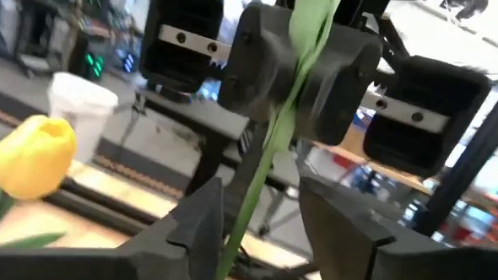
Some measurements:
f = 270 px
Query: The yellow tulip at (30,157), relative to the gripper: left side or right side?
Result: left
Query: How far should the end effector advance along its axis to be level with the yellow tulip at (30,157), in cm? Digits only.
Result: 1.5
